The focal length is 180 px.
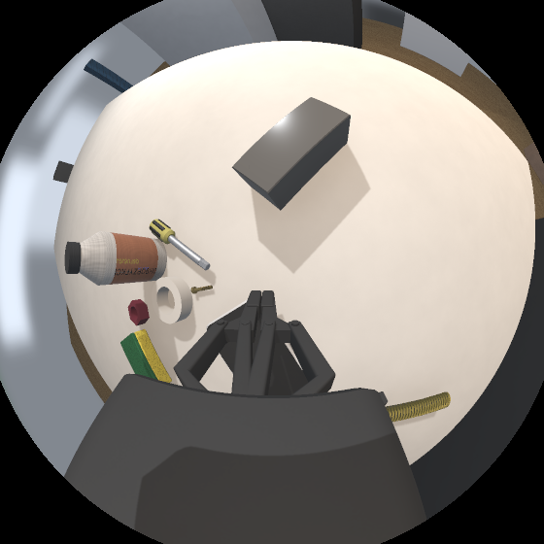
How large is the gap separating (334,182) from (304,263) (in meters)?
0.081

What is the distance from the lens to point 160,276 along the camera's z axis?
0.200 metres

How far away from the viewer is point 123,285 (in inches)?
9.14

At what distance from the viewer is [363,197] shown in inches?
5.50

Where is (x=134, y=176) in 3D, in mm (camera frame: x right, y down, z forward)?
(-244, -170, 226)

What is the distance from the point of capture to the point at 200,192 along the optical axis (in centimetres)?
18.4

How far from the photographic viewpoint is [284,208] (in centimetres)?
16.0

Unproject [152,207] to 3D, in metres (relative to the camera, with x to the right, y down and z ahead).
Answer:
(-0.170, -0.092, 0.208)

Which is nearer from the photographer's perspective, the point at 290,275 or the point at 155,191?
the point at 290,275

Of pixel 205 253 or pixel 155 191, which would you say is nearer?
pixel 205 253

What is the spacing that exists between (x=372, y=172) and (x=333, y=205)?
0.055 metres

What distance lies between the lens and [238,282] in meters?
0.173

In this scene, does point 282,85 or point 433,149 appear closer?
point 433,149

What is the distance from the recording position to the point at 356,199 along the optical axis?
0.465ft

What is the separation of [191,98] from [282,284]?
1.161ft

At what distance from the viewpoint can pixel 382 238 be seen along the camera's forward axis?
0.137 metres

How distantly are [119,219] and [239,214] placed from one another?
25.1cm
